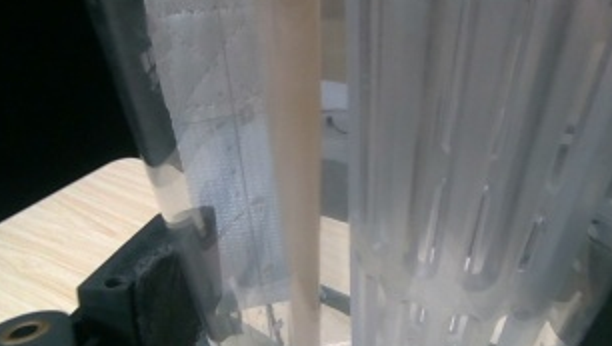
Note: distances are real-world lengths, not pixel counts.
Between pixel <135, 179> and pixel <135, 255>, the distance is 45.8 cm.
Pixel <135, 179> sits deeper in the scene than pixel <87, 311>, by 43.7 cm.
The distance between the lens and pixel <135, 255> is 7.3 cm.
Pixel <137, 249> has a depth from the camera of 7.5 cm.
Relative to the camera, pixel <107, 313> sits at a depth of 6.5 cm.
Looking through the camera, pixel <127, 313> is about 6.5 cm away.
